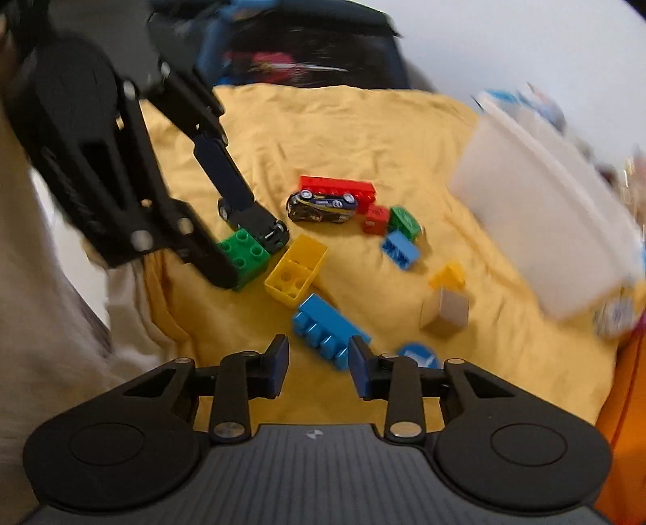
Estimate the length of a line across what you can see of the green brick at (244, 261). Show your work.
True span ≈ 3.5 cm
Endpoints: (228, 237), (256, 277)
Apparent span = sqrt((256 - 228)^2 + (277 - 237)^2) = 49 px
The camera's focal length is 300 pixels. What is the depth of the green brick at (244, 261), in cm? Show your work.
Distance from the camera = focal length * true span / apparent span = 300 * 3.5 / 49 = 21.4 cm
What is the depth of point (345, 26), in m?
0.494
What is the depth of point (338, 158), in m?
0.325
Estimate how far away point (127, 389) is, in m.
0.066
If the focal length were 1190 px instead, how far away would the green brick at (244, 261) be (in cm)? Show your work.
Distance from the camera = focal length * true span / apparent span = 1190 * 3.5 / 49 = 85.0 cm
